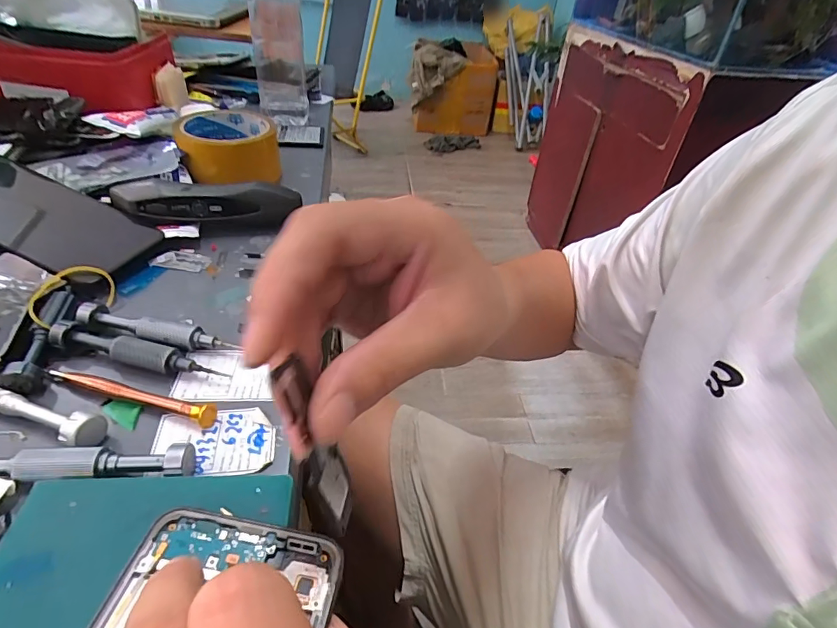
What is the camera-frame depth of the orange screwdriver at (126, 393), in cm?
24.7
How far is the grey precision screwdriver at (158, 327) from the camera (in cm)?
27.7
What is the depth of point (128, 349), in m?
0.255
